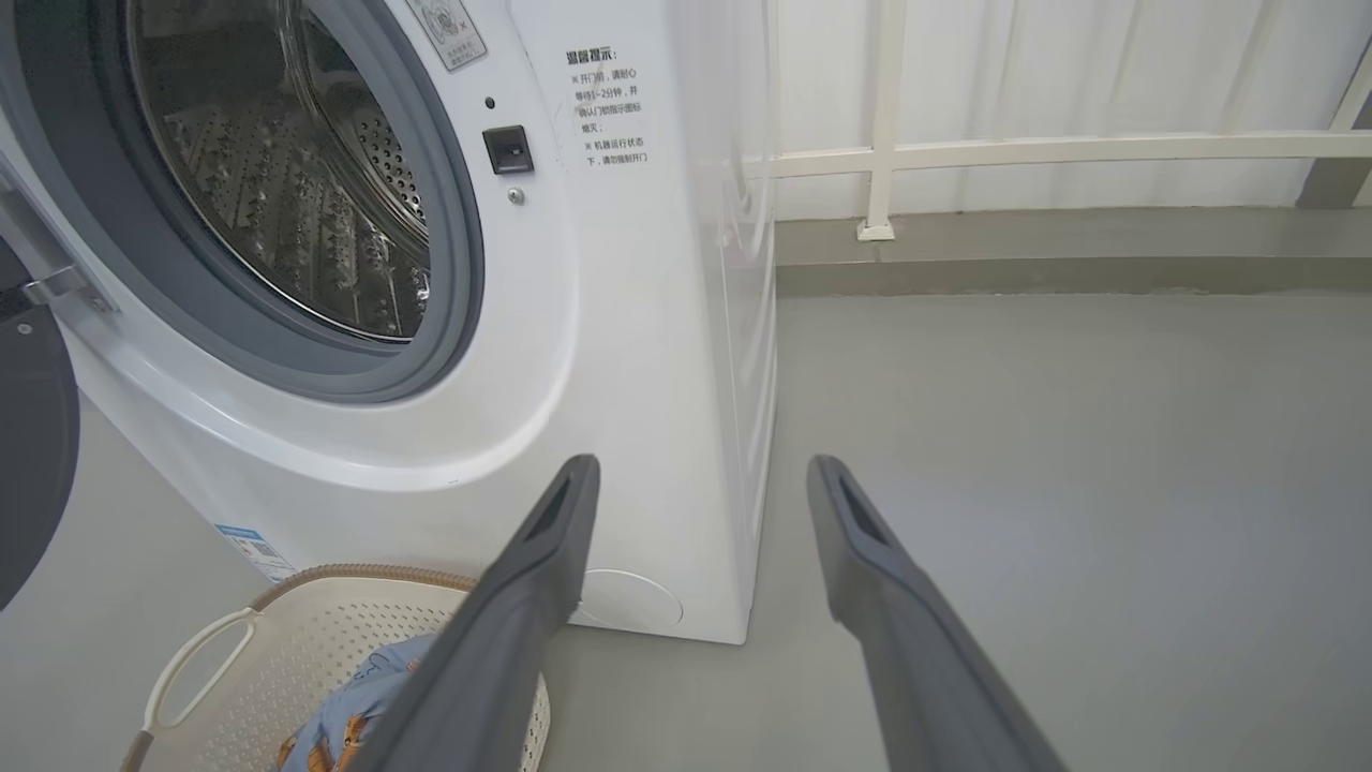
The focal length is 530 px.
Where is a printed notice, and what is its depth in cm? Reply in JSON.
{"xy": [607, 94], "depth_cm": 21.6}
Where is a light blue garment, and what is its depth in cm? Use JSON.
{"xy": [364, 695], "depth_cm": 39.6}
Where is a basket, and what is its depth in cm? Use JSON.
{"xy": [340, 609], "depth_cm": 49.2}
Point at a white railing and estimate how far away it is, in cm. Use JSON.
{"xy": [1041, 153], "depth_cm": 87.6}
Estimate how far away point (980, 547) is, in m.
0.547
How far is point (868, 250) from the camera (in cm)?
98.8
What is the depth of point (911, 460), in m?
0.656
